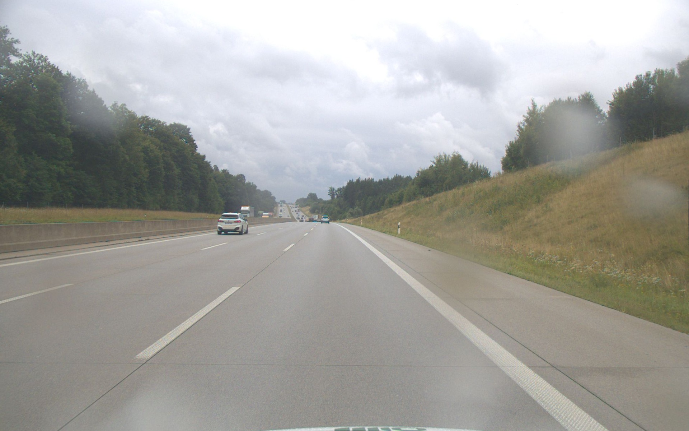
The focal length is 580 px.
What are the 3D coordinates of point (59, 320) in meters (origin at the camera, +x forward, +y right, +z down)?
(8.18, -4.11, 1.46)

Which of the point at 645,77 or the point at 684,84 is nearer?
the point at 684,84

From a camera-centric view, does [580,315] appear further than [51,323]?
Yes

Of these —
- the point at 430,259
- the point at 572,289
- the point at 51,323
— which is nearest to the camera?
the point at 51,323

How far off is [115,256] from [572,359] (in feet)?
57.6

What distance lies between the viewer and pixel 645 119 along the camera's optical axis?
2427 inches

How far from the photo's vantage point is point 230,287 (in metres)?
12.0

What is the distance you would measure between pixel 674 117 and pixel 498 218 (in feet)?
100

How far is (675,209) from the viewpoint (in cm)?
2087

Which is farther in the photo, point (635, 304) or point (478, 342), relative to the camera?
point (635, 304)

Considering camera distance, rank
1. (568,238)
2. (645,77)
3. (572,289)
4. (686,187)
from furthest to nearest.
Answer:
(645,77) → (568,238) → (686,187) → (572,289)

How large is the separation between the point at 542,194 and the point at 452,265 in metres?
26.4

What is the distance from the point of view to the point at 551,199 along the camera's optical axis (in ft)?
123

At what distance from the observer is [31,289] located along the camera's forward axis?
1138cm

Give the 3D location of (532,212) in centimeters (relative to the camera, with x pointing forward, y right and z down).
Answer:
(3607, 1132, 1)

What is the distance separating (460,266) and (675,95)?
4867 cm

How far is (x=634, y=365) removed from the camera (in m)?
6.04

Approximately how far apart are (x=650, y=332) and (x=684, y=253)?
10450mm

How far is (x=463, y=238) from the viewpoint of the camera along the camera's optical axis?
125ft

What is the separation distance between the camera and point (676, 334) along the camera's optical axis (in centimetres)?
779

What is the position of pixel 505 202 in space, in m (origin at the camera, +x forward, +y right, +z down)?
(46.16, 12.35, -0.72)

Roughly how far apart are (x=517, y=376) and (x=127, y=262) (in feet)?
48.1

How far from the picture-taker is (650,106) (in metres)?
61.4
